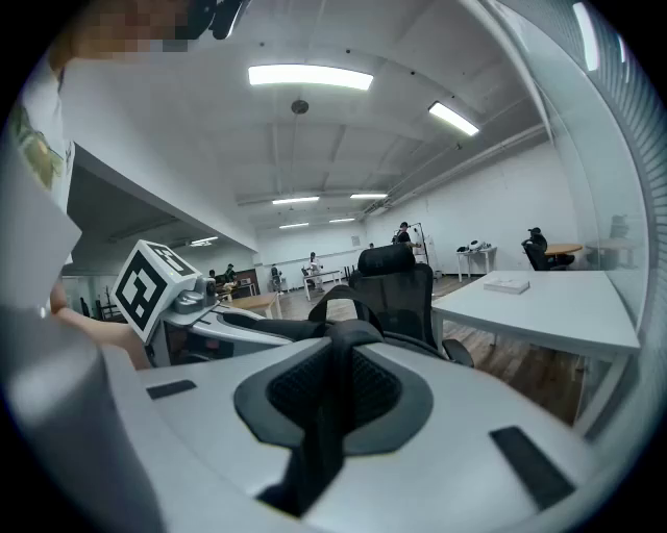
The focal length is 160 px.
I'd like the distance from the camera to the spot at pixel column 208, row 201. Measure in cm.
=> 251 cm.
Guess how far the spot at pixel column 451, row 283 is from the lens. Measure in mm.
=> 3449 mm.
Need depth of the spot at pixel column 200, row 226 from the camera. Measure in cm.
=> 239 cm.
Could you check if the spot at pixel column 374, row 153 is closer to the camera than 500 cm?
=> Yep.
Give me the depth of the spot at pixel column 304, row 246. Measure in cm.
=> 627 cm.
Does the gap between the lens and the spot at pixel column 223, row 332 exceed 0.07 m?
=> Yep.
